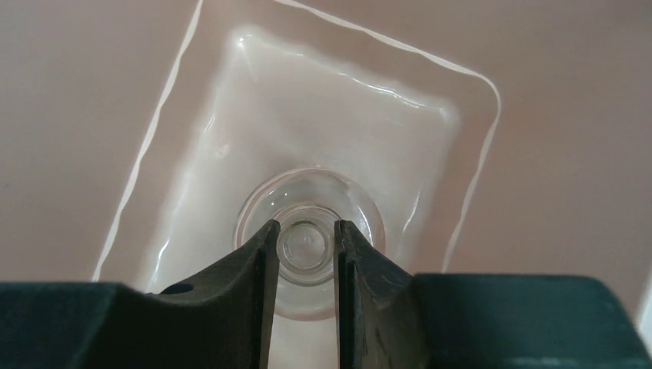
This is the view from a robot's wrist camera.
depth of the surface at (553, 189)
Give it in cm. About 13.2 cm from the camera.
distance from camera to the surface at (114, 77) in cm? Somewhere near 13.9 cm.
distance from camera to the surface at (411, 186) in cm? Estimated at 22.7 cm.
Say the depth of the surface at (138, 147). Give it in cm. Looks like 17.3 cm.
